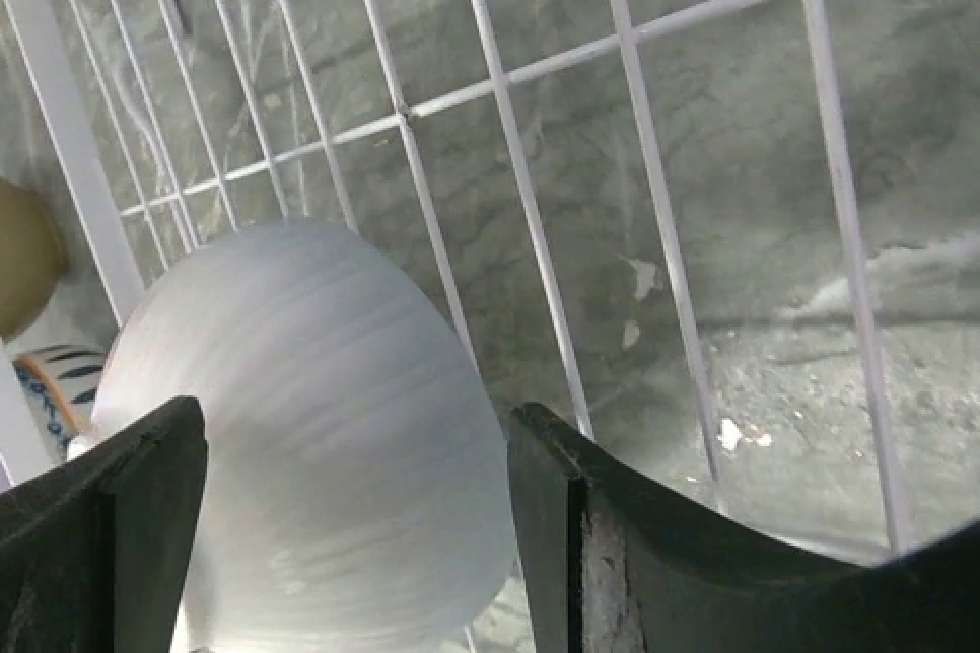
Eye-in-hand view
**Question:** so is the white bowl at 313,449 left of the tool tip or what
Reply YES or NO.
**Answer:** YES.

